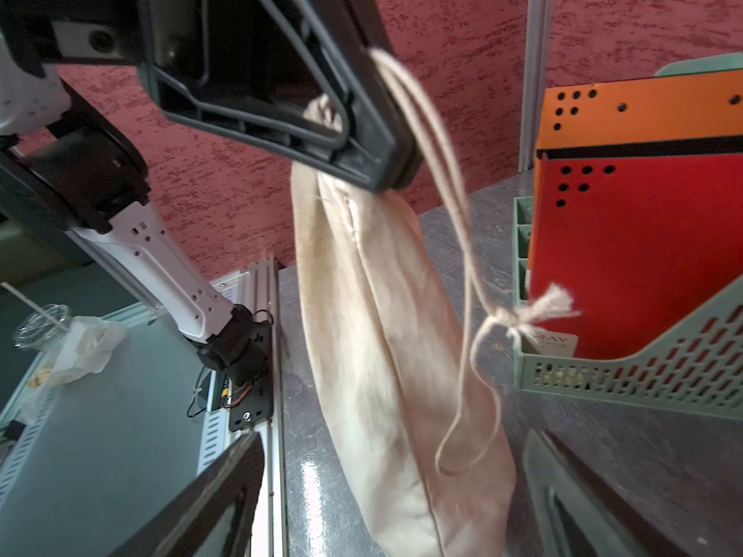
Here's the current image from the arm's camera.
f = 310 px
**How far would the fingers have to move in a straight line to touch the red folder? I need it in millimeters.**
287

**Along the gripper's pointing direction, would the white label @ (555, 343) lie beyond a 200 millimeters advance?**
yes

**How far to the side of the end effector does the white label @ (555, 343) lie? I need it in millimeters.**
right: 209

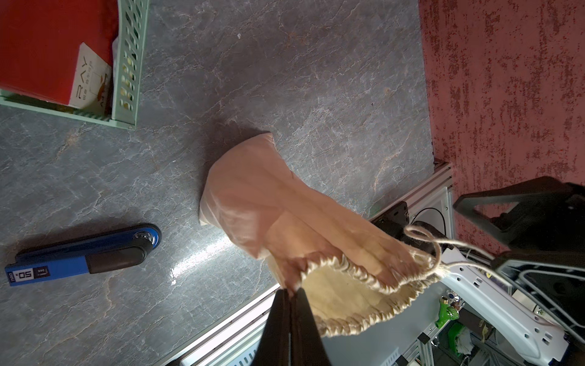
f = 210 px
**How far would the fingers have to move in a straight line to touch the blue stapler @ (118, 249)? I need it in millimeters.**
278

